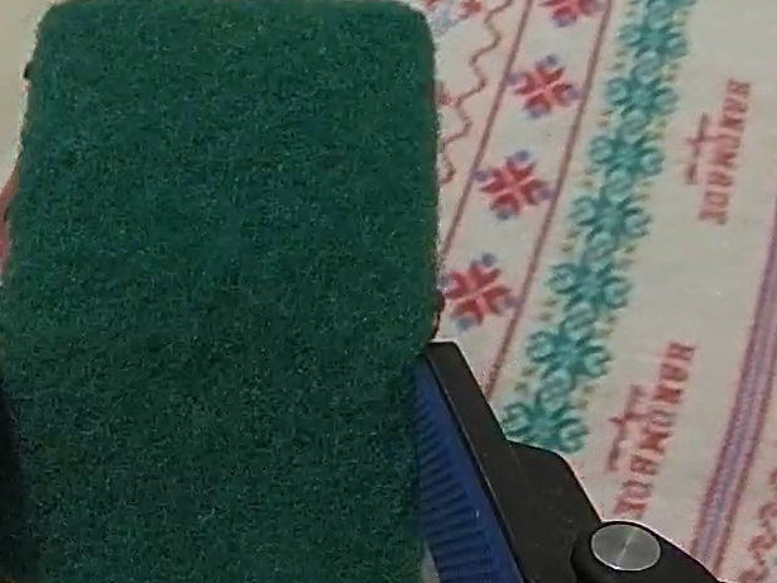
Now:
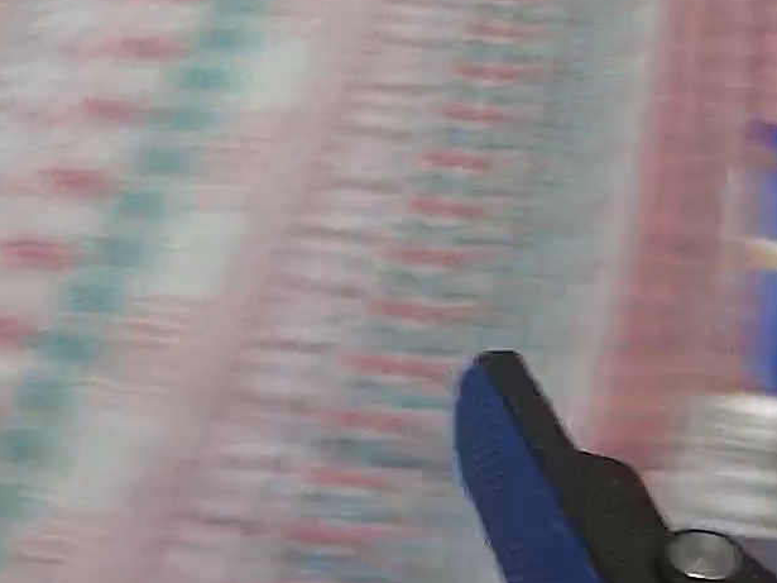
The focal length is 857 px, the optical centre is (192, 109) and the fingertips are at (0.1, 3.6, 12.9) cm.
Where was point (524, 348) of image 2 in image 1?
out of view
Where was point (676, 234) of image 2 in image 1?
out of view
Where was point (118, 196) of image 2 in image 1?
[578, 205]
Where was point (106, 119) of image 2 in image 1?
[538, 98]
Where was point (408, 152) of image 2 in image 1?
out of view
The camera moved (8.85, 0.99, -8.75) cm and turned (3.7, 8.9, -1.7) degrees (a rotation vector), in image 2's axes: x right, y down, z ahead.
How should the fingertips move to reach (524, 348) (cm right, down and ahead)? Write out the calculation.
Match in image 1: out of view, so can't triangulate
Estimated depth ~ 23.5 cm
Right of the camera ~ 9.9 cm
Down from the camera ~ 7.1 cm
From the fingertips = (right, down, depth) - fingertips = (9.9, 7.1, 23.5) - (0.1, 3.6, 12.9) = (9.8, 3.5, 10.6) cm
Would the fingertips close on that exact spot? no
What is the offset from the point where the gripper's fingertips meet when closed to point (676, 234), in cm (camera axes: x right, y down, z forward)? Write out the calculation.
Match in image 1: out of view, so can't triangulate
Estimated depth ~ 24.2 cm
Right of the camera ~ 15.5 cm
Down from the camera ~ 4.0 cm
From the fingertips = (right, down, depth) - fingertips = (15.5, 4.0, 24.2) - (0.1, 3.6, 12.9) = (15.4, 0.4, 11.3) cm
Would the fingertips close on that exact spot? no
